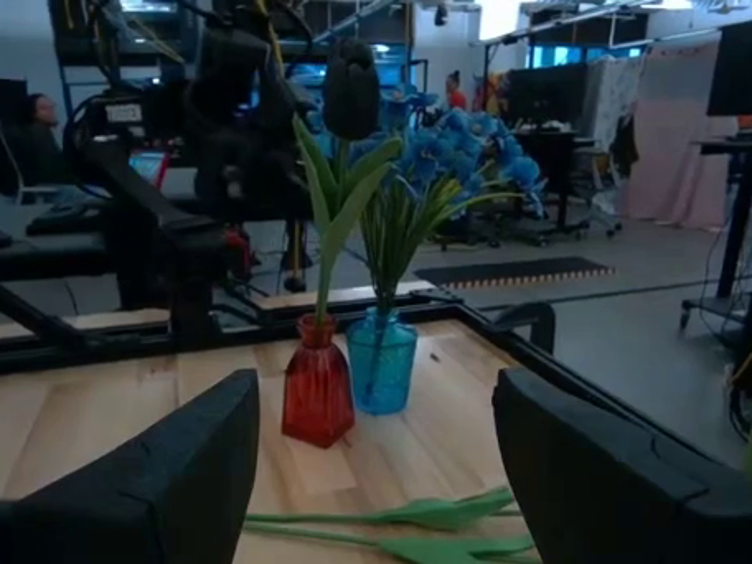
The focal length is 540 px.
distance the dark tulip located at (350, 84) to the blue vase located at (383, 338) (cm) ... 25.8
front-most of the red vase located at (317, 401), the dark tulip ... dark tulip
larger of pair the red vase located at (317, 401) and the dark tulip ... red vase
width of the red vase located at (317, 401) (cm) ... 5.6
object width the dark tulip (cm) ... 3.3
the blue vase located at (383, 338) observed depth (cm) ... 50.9
